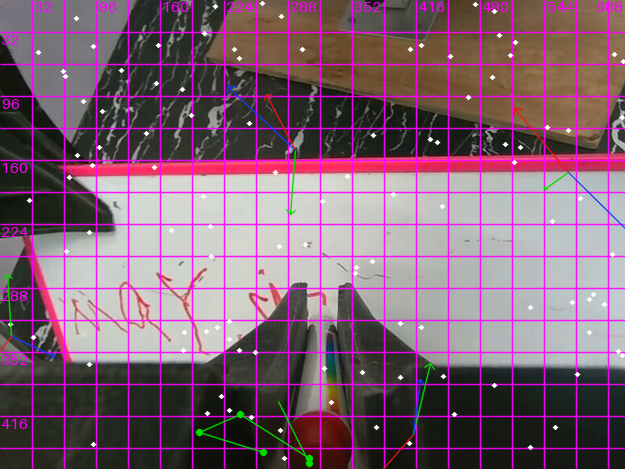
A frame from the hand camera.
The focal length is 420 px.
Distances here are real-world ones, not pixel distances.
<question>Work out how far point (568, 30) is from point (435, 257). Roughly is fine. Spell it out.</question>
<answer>Twenty-eight centimetres.</answer>
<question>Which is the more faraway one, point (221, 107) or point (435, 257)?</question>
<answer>Point (221, 107).</answer>
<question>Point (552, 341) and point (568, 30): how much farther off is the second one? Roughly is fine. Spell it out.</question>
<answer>Sixteen centimetres.</answer>
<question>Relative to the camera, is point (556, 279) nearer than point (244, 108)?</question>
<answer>Yes.</answer>
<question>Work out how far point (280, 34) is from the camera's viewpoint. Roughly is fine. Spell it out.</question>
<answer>Forty-eight centimetres.</answer>
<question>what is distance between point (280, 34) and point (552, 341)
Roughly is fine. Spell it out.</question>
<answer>Forty-three centimetres.</answer>
